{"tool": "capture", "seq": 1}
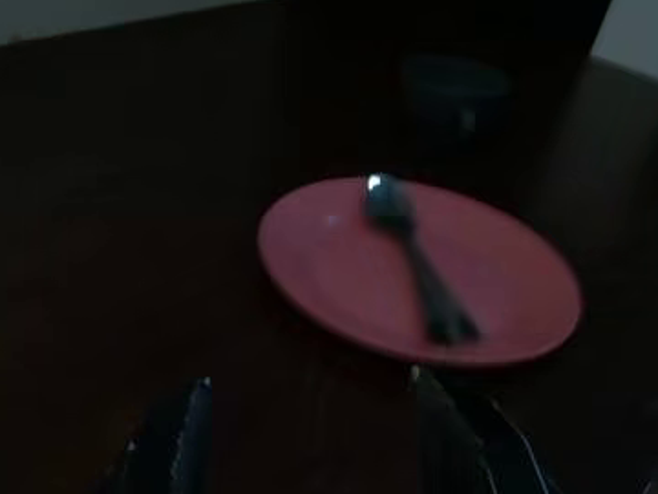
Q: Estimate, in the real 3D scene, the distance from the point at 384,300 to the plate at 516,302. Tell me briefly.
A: Looks like 9.0 cm.
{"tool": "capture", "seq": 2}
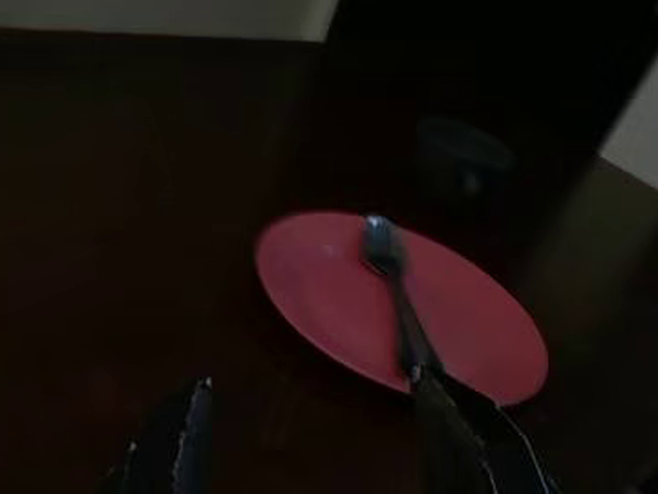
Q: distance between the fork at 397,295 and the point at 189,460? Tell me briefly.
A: Just about 46.1 cm.
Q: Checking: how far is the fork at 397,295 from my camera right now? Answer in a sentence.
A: It's 54.2 cm away.
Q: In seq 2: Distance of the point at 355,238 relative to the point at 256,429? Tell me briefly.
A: Somewhere around 23.0 cm.
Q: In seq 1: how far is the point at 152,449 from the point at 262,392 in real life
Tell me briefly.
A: Roughly 31.5 cm.
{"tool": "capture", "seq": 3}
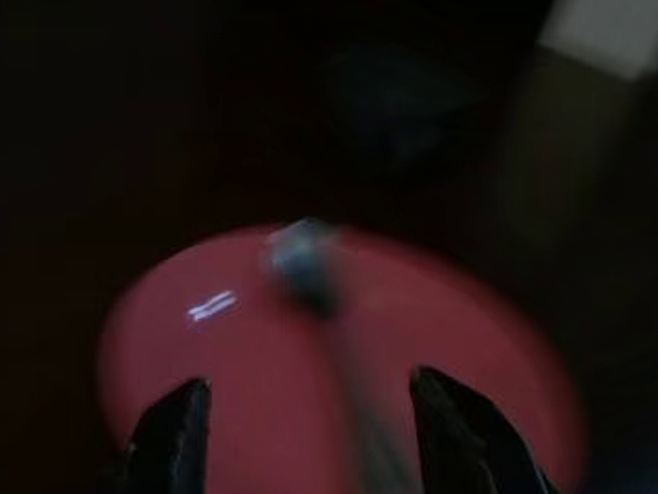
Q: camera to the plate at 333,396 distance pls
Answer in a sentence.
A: The plate at 333,396 sits about 32.2 cm away.
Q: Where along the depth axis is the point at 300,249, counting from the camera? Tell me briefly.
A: 38.9 cm from the camera.
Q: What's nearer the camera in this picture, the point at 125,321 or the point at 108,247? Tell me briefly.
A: Looks like the point at 125,321.
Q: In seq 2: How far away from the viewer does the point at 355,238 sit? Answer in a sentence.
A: I'd say 58.8 cm.
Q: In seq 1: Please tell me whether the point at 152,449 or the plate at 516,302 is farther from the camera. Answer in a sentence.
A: The plate at 516,302 is the more distant one.
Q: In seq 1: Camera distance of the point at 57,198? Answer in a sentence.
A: Its depth is about 50.7 cm.
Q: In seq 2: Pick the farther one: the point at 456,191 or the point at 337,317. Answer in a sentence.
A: The point at 456,191 sits farther back.
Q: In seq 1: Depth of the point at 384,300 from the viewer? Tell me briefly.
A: Close to 48.6 cm.
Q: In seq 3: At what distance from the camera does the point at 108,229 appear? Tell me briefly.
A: 40.0 cm from the camera.
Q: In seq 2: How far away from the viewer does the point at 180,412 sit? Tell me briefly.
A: About 9.4 cm from the camera.
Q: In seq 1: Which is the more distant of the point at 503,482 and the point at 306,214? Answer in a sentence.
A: That's the point at 306,214.
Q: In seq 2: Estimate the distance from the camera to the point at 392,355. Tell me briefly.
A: About 48.8 cm from the camera.
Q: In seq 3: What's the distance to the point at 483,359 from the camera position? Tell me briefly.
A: Around 36.0 cm.
